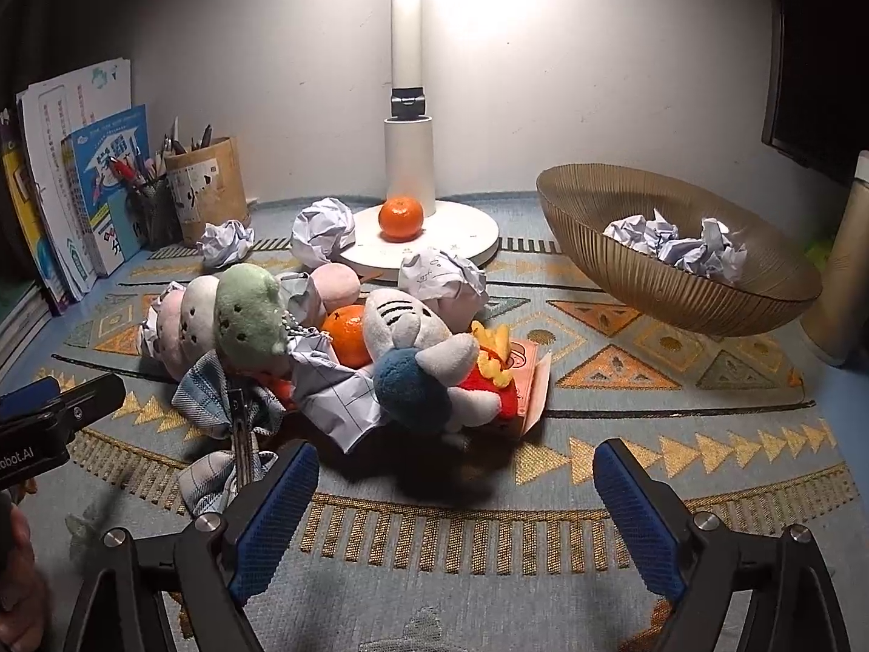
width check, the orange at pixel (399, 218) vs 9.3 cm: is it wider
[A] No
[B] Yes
A
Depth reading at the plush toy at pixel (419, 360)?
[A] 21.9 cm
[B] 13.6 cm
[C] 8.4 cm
B
